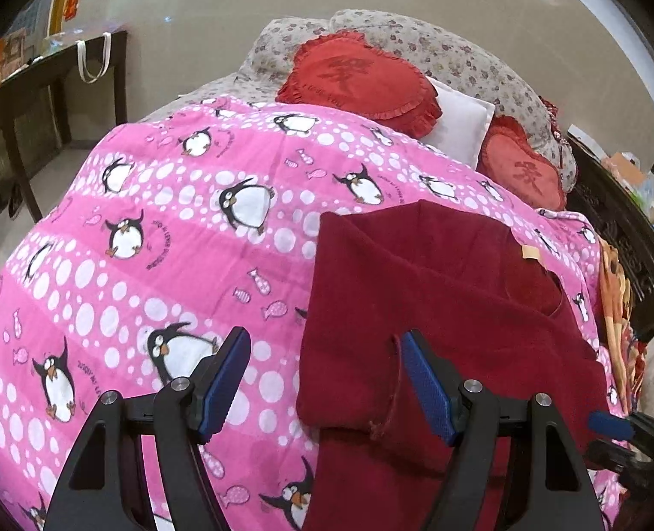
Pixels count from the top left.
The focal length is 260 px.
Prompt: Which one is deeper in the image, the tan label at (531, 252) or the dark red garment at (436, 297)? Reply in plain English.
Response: The tan label, it's more distant.

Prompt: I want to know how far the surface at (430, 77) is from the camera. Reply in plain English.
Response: 0.625 m.

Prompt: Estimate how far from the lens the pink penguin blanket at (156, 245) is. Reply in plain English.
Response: The camera is 0.186 m from the pink penguin blanket at (156, 245).

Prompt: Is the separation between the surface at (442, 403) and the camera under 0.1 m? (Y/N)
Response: Y

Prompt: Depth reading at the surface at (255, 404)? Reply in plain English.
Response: That's 0.150 m.

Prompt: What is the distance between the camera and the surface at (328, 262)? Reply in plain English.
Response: Somewhere near 0.181 m.

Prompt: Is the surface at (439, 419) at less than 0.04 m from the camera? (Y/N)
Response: N

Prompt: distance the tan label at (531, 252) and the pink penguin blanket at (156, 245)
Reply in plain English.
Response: About 0.370 m, straight-line.

